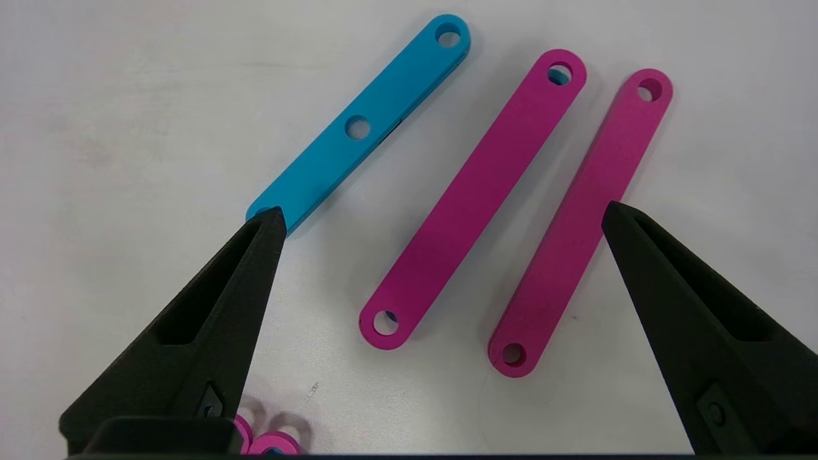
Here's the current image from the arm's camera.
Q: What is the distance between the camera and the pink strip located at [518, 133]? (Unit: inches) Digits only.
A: 6.1
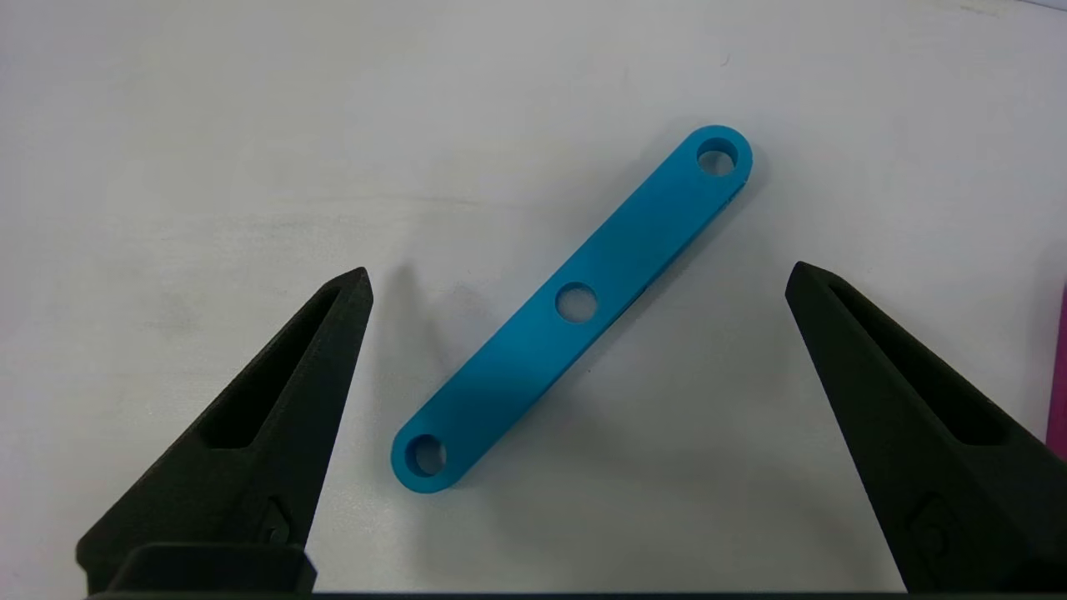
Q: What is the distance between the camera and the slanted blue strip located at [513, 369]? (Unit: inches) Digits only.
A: 5.1
